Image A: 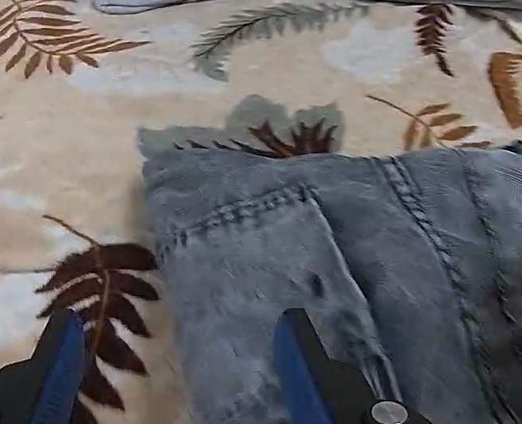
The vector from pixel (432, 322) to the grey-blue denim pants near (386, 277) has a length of 1.1 inches.
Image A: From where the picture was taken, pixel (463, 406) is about 6.7 inches away.
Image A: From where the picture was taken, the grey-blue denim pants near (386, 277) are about 7.9 inches away.
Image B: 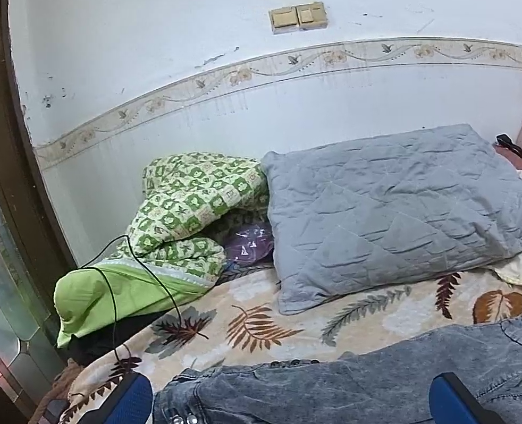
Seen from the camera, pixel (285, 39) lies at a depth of 37.5 inches.
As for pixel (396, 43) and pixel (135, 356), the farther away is pixel (396, 43).
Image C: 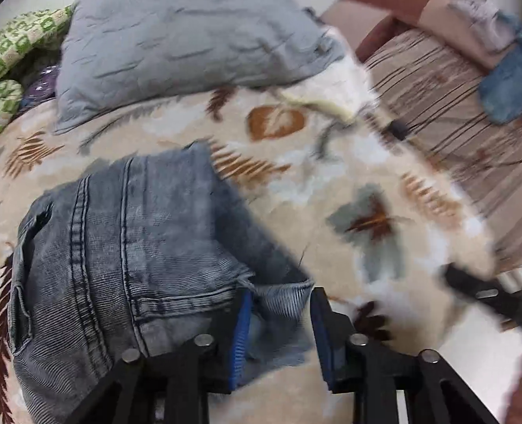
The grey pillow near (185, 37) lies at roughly 14.3 inches from the camera.
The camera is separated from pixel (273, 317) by 5.0 inches.
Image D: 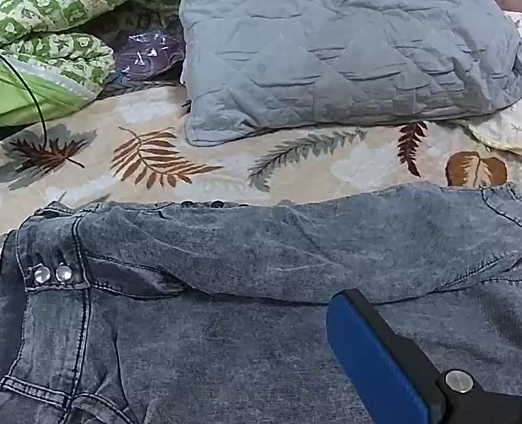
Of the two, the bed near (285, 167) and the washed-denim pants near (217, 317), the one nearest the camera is the washed-denim pants.
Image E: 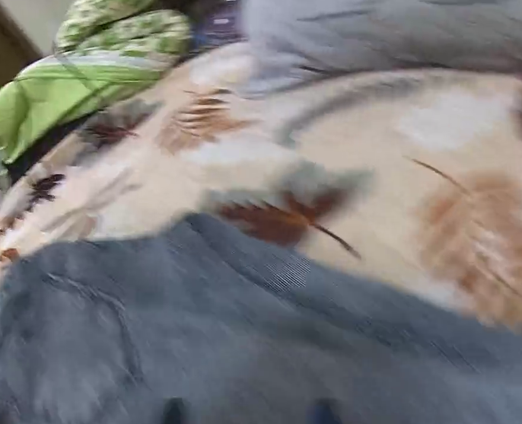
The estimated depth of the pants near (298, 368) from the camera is 7.1 inches.
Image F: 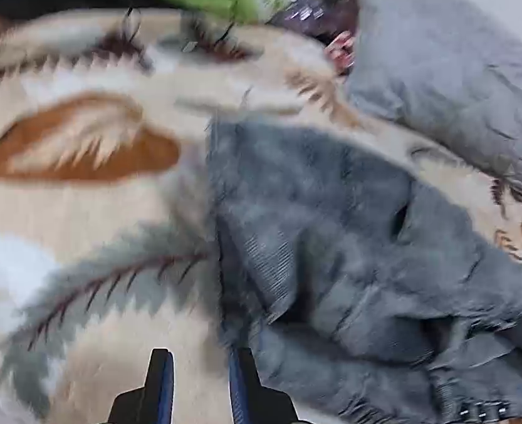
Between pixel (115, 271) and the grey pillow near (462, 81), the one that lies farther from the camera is the grey pillow near (462, 81).
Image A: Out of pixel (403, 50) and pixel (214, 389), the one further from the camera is pixel (403, 50).
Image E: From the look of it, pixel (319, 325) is 7.8 inches from the camera.
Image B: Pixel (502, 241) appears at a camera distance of 21.4 inches.
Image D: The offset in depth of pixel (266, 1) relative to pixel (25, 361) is 13.2 inches.
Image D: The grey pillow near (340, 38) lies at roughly 23.9 inches from the camera.
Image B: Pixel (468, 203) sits 23.6 inches from the camera.
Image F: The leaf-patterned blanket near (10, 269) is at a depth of 6.6 inches.
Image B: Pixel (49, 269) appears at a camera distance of 40.7 inches.
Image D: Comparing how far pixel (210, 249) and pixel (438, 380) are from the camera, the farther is pixel (210, 249).
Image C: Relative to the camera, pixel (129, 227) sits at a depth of 5.3 inches.
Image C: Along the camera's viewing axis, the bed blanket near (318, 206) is 11.1 inches out.
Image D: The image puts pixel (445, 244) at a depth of 16.6 inches.
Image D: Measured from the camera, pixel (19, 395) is 10.6 inches away.
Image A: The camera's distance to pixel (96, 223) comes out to 10.2 inches.
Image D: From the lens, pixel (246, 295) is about 14.6 inches away.
